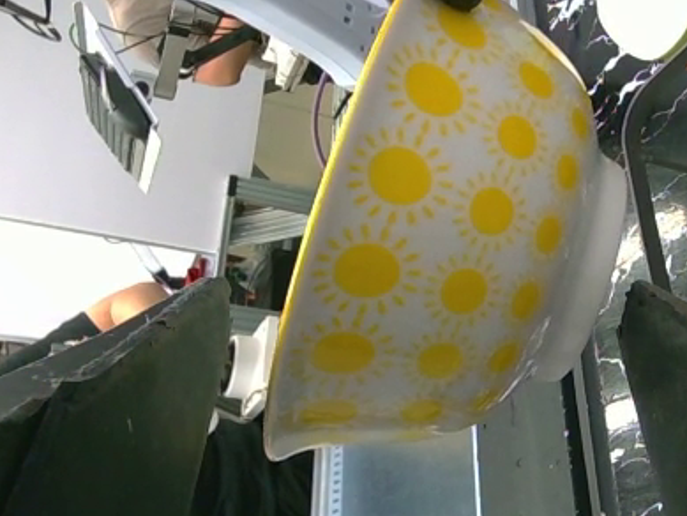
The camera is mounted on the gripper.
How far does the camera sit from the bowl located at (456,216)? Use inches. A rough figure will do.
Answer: Depth: 4 inches.
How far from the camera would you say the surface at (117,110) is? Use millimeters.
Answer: It's about 895 millimeters away.
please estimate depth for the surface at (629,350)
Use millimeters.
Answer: It's 136 millimeters away.
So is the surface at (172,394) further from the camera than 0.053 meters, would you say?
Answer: yes
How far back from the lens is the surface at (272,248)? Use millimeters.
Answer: Roughly 3433 millimeters from the viewpoint.
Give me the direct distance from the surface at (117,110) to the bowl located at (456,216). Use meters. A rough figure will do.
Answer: Best guess: 0.86 meters.
